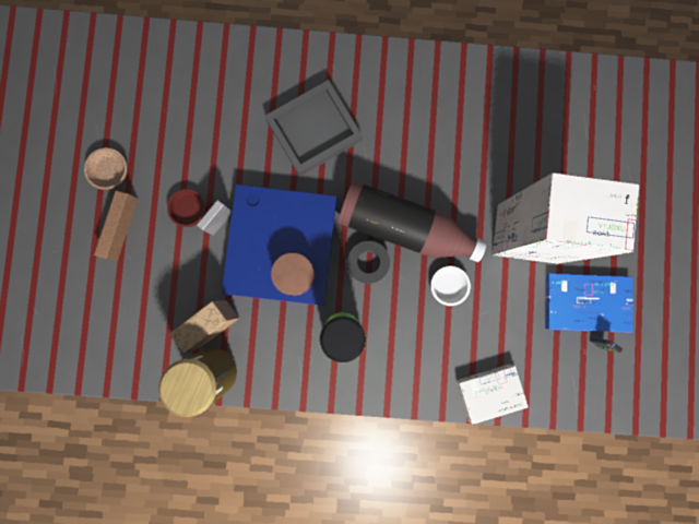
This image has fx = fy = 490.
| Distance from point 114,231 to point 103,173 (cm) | 10.0 cm |
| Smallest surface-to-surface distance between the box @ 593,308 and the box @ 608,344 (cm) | 1.0 cm |
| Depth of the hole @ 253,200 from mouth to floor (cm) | 0.3 cm |
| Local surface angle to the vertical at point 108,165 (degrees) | 90 degrees |
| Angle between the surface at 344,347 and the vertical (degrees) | 90 degrees |
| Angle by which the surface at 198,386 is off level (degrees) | 0 degrees |
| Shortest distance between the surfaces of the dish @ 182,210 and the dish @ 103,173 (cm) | 7.0 cm |
